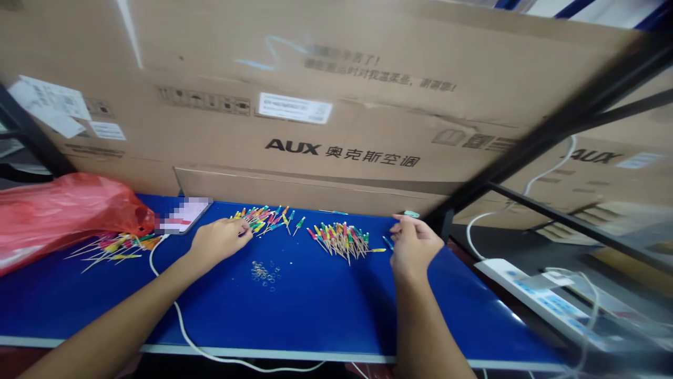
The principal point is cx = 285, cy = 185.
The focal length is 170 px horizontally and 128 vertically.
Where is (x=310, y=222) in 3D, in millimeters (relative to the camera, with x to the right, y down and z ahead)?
(76, 146, 502)

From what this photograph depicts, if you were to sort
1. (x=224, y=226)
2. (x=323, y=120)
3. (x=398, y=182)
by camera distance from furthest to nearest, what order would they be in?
(x=398, y=182)
(x=323, y=120)
(x=224, y=226)

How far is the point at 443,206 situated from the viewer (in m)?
0.55

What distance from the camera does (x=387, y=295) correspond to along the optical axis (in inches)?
13.02

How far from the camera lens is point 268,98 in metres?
0.33

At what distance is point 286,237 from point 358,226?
0.24m

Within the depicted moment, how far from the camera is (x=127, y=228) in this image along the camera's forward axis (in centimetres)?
36.8

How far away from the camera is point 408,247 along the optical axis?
0.29 m

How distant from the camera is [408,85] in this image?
1.050 ft

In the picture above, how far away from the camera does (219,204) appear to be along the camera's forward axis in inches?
20.59

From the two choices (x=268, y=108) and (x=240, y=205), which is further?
(x=240, y=205)

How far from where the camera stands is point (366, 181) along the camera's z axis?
49.1 centimetres

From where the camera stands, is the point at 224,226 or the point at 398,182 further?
the point at 398,182

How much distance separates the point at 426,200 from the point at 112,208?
0.88 meters

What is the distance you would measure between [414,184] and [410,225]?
0.24 metres

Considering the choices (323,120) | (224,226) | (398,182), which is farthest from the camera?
(398,182)

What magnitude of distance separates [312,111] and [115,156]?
0.51m

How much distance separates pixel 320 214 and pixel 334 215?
46 mm

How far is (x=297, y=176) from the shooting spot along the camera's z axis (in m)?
0.49

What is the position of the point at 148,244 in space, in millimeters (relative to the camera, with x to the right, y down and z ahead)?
(-312, 175, 382)

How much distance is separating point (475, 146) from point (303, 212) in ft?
1.59

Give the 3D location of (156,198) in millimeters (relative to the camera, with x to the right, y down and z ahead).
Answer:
(-410, 54, 536)
